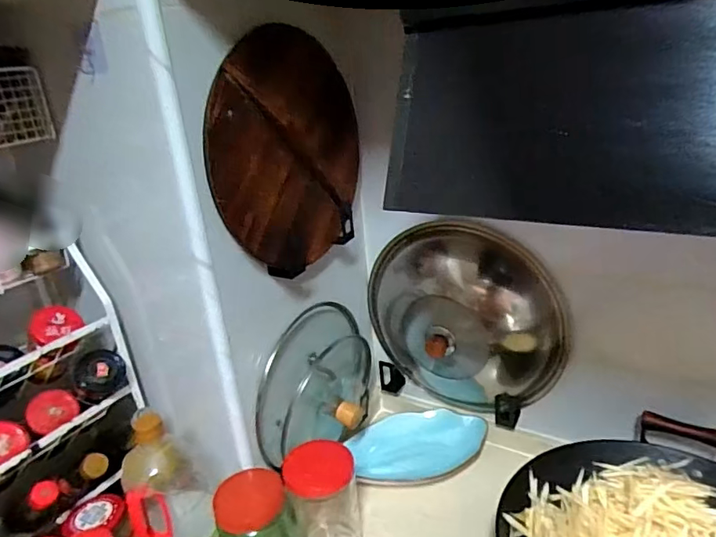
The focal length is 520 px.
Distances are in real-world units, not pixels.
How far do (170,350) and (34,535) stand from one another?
0.300m

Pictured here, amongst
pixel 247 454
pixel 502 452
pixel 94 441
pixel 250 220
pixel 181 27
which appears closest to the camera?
pixel 181 27

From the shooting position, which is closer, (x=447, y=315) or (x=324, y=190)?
(x=324, y=190)

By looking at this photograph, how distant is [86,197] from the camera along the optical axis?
0.743 meters

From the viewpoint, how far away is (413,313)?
97.0 centimetres

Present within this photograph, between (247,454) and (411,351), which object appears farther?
(411,351)

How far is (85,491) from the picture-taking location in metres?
0.757

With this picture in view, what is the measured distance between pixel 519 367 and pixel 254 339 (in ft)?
1.485

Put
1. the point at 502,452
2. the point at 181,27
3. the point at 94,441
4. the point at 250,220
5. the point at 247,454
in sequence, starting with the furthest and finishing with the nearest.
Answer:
the point at 502,452 → the point at 94,441 → the point at 247,454 → the point at 250,220 → the point at 181,27

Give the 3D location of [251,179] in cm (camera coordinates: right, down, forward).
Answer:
(-13.6, -11.4, 65.9)

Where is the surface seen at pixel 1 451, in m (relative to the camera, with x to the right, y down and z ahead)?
(-0.473, 0.243, 0.685)

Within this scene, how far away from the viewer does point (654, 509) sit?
0.655 metres

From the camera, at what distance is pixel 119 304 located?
782 millimetres

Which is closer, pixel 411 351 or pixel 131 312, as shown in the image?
pixel 131 312

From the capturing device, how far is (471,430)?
0.930m

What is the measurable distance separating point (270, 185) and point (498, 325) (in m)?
0.449

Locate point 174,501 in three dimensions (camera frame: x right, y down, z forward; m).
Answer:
(-0.236, 0.299, 0.661)

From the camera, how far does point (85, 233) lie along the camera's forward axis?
29.70 inches

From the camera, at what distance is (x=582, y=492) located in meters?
0.691

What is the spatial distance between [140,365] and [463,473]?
1.913ft

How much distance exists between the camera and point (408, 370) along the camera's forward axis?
1001 millimetres

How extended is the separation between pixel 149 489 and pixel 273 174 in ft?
1.395

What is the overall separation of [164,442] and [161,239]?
1.061ft
